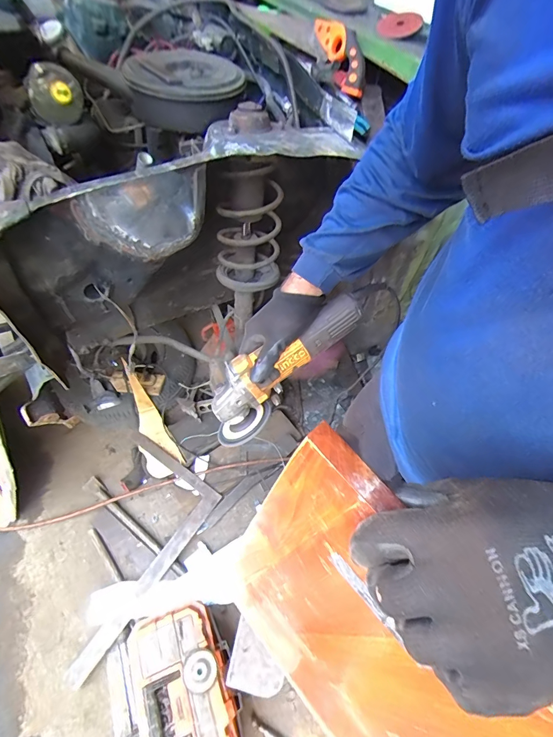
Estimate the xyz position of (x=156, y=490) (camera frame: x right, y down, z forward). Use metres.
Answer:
(-0.424, 0.431, 1.282)

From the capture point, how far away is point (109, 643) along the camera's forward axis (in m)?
1.026

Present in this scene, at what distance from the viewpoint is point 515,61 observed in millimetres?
190

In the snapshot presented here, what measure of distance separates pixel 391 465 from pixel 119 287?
549 millimetres

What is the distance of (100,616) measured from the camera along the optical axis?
103.9cm

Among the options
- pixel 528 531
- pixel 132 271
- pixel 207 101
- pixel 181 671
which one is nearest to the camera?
pixel 528 531

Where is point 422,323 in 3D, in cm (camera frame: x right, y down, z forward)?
(14.4, -4.5, 35.6)

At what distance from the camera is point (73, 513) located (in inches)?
48.41

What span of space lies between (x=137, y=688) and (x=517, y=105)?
1.176 meters

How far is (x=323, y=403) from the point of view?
1549 mm

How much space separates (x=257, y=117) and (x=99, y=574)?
4.289ft

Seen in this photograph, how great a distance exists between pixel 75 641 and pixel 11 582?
0.282m

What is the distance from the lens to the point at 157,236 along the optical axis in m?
0.610

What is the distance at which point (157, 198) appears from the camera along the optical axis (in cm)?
57.0

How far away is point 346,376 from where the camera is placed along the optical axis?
1620 mm

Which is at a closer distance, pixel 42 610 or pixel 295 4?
pixel 295 4

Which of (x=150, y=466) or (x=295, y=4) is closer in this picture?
(x=295, y=4)

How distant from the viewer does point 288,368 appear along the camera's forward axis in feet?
1.727

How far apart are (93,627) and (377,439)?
39.87 inches

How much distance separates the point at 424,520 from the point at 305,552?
180mm

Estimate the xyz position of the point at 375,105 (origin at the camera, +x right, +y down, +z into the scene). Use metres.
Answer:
(0.218, -0.579, 0.799)

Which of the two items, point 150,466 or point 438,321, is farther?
point 150,466

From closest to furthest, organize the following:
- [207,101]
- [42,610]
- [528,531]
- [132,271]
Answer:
1. [528,531]
2. [132,271]
3. [207,101]
4. [42,610]
